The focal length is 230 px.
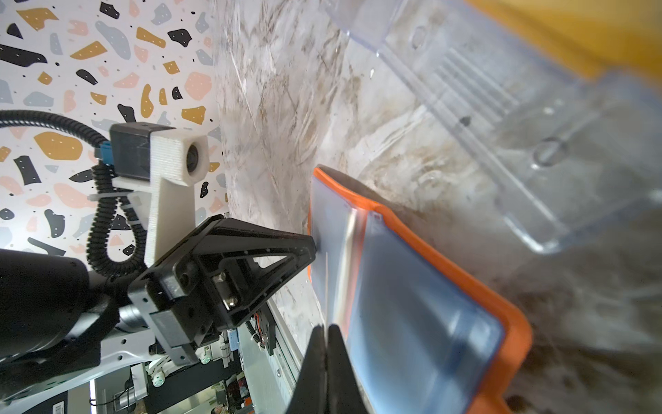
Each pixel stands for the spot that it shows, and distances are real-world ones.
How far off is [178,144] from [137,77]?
531mm

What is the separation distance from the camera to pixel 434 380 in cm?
8.8

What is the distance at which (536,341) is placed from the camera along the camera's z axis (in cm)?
7.4

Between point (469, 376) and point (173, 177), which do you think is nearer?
point (469, 376)

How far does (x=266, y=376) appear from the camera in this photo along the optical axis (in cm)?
46.3

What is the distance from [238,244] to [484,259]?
0.144 m

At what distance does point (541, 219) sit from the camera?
69 millimetres

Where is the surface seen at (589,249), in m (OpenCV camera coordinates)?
(0.070, 0.011, 0.061)

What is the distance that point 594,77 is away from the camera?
57 millimetres

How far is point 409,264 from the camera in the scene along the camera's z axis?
97mm

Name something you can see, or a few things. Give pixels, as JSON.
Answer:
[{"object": "clear rack", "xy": [519, 143]}]

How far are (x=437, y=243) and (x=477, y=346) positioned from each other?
0.037 meters

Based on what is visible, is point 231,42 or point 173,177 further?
point 231,42

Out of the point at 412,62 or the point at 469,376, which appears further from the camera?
the point at 412,62

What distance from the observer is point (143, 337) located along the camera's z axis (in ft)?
1.055

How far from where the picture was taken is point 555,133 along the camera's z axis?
0.064m

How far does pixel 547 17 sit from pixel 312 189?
0.140 metres

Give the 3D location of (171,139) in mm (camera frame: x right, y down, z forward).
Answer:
(-93, -37, 138)
